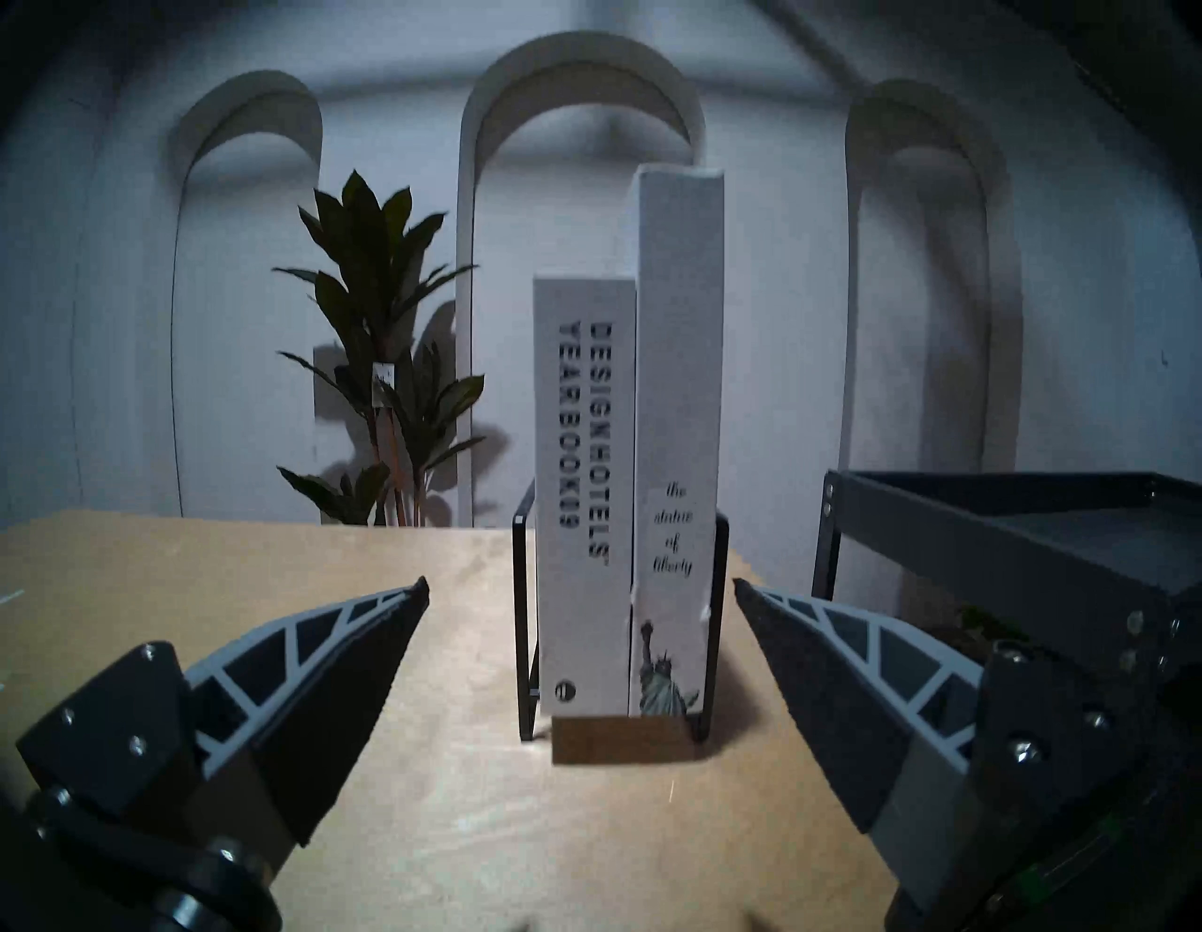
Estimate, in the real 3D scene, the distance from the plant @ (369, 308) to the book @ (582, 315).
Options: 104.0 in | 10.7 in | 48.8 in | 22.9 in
48.8 in
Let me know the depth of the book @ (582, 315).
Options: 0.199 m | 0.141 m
0.199 m
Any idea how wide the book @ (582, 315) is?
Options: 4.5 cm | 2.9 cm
4.5 cm
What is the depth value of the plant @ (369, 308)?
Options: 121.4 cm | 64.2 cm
121.4 cm
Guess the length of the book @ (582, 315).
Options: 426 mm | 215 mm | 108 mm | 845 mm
215 mm
